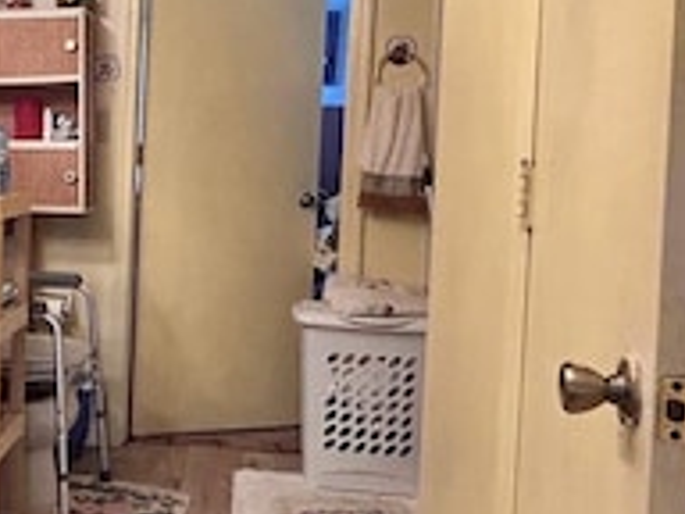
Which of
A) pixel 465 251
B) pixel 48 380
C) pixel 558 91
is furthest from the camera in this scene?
pixel 48 380

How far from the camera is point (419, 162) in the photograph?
326cm

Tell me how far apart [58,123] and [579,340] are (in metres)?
2.31

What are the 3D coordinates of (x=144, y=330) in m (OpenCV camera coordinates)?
(-0.74, 0.27, 3.41)

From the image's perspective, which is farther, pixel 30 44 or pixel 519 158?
pixel 30 44

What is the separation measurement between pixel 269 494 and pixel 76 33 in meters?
1.61

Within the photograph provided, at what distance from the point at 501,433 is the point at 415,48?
201cm

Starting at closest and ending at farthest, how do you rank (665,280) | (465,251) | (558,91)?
1. (665,280)
2. (558,91)
3. (465,251)

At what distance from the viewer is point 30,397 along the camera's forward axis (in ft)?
8.41

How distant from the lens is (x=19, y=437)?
240 centimetres

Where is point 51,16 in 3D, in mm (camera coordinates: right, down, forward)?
(-962, -800, 2947)

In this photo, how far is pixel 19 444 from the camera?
8.15 feet

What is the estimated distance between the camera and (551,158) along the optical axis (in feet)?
4.39

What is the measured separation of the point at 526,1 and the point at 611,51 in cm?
43

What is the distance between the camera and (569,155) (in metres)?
1.25

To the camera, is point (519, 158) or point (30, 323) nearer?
point (519, 158)

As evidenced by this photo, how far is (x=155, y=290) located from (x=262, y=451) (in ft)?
2.28

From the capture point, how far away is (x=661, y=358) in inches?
33.3

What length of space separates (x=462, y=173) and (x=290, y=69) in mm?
1764

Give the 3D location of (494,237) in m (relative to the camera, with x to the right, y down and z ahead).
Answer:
(0.23, -0.04, 1.68)

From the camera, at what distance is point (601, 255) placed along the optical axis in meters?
1.10

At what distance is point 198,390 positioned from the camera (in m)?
3.52

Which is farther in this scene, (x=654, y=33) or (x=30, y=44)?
(x=30, y=44)
